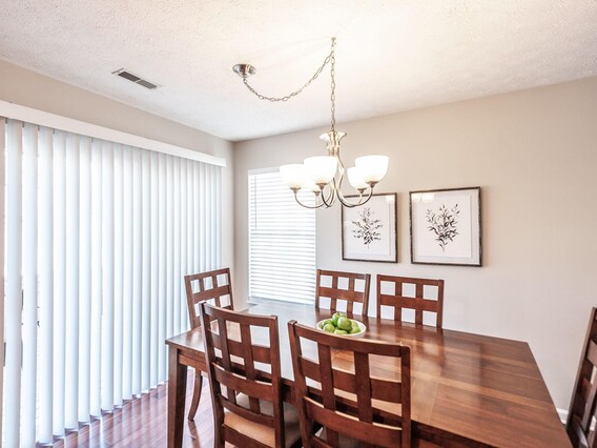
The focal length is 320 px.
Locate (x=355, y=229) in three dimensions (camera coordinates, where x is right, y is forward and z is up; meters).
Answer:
(0.56, 3.20, -0.06)

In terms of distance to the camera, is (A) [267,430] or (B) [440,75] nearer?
(A) [267,430]

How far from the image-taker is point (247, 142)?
12.9ft

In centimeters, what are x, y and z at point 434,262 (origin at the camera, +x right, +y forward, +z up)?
(117, 280, -33)

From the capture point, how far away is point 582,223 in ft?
7.63

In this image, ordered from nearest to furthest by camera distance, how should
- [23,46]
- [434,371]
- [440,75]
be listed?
[434,371] < [23,46] < [440,75]

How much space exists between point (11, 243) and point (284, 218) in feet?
7.78

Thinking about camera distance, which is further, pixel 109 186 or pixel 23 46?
pixel 109 186

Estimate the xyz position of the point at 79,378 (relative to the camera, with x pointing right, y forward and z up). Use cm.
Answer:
(-160, 236, -113)

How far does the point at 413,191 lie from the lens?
291 cm

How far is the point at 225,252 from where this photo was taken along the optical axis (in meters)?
3.85

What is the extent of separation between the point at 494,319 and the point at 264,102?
8.44 feet

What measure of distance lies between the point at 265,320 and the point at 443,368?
889 mm

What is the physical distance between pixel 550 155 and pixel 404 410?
2.32 m

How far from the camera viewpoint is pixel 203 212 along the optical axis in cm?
347

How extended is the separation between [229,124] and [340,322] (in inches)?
91.6

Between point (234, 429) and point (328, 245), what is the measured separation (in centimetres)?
206

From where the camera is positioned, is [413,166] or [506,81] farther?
[413,166]

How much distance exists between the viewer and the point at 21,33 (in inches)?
67.9

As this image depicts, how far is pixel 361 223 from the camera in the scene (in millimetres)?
3166

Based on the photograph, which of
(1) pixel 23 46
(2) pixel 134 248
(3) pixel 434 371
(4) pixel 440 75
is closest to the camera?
(3) pixel 434 371

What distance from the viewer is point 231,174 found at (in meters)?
3.99

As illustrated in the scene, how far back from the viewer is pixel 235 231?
4003 mm
